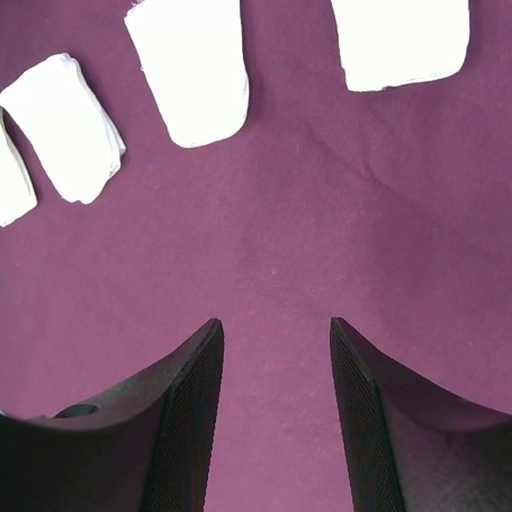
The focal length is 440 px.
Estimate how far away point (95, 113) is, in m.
0.23
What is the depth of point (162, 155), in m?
0.23
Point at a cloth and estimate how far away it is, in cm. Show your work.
Position in the image: (78, 145)
Edges: (29, 69), (105, 183)
Apparent size = √((105 − 29)² + (183 − 69)²) = 137 px
True size ≈ 7.1 cm
Distance = focal length × true size ÷ apparent size = 440 × 7.1 ÷ 137 = 22.8 cm
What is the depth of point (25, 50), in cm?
24.7
